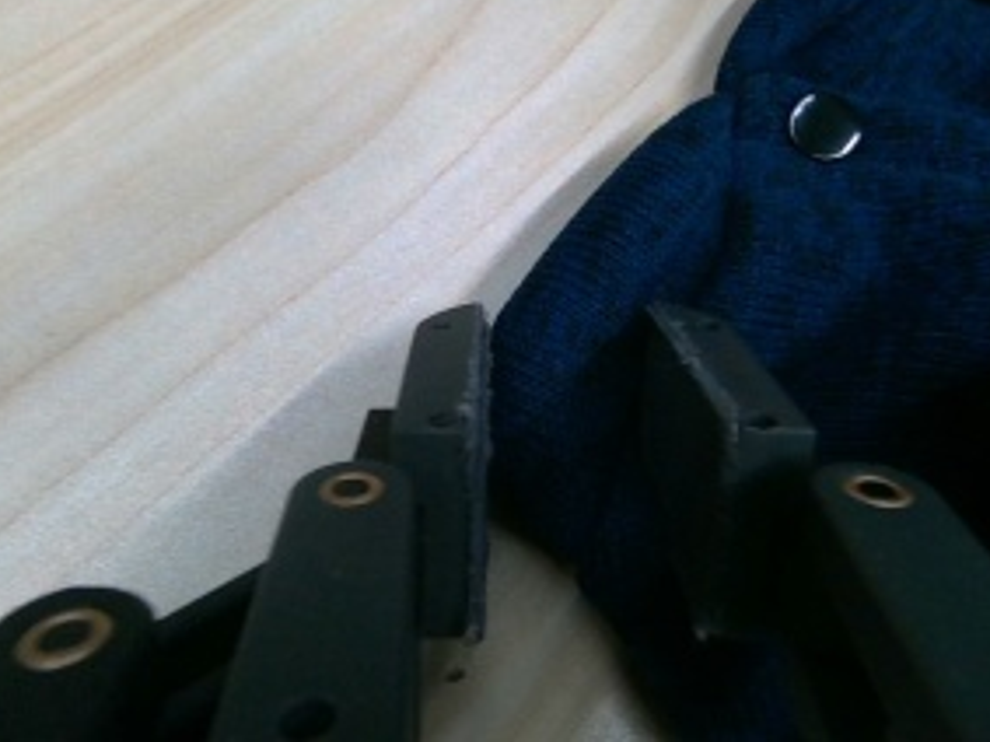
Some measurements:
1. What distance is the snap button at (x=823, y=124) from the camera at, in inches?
Around 4.4 in.
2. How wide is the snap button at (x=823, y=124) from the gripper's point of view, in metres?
Around 0.011 m.
